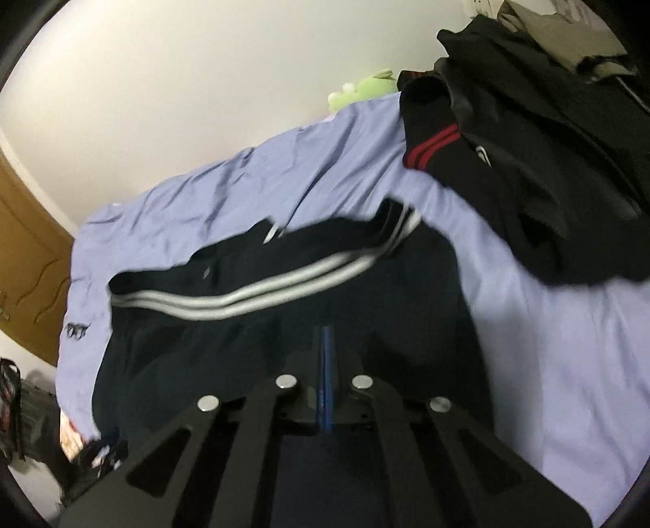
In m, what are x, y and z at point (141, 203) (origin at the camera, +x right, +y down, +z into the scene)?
(-0.467, -0.171, 0.483)

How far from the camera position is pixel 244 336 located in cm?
23.5

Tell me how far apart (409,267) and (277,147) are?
1.194ft

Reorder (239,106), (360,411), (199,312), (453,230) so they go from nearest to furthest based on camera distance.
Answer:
(360,411) < (453,230) < (199,312) < (239,106)

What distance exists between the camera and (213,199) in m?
0.429

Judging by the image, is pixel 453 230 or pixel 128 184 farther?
pixel 128 184

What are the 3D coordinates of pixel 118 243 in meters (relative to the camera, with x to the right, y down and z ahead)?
(-0.552, -0.073, 0.487)

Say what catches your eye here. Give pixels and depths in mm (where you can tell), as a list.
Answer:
- wooden door [29,252]
- green plush toy [366,87]: 499 mm

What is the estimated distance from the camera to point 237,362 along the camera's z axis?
0.219 m

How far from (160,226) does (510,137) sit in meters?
0.646

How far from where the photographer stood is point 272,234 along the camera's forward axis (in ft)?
1.040

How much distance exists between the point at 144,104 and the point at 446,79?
0.916m

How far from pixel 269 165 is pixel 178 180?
0.246 m

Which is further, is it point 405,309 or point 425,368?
point 405,309

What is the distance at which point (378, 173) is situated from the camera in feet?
1.073

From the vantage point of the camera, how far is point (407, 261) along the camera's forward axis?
22.6 cm

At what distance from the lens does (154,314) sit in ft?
1.033

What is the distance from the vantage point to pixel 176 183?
474 mm
